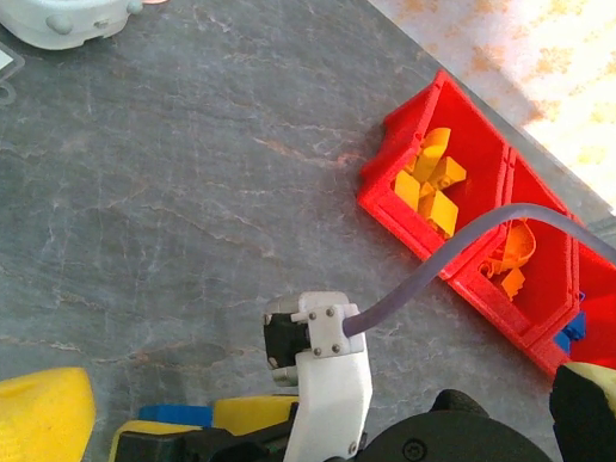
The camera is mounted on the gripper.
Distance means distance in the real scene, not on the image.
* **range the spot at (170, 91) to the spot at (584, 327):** 537 mm.
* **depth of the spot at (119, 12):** 318 mm.
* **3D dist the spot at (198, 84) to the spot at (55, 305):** 208 mm.
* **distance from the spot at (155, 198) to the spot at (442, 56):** 515 mm.
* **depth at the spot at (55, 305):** 267 mm.
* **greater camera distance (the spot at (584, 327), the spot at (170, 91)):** The spot at (584, 327).
